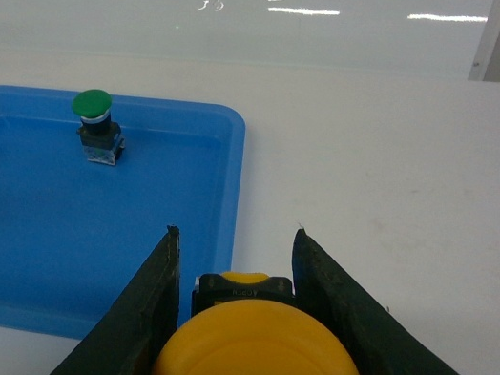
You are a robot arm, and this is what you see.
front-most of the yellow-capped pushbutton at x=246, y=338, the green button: the yellow-capped pushbutton
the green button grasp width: 4 centimetres
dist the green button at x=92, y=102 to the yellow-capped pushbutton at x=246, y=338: 33 centimetres
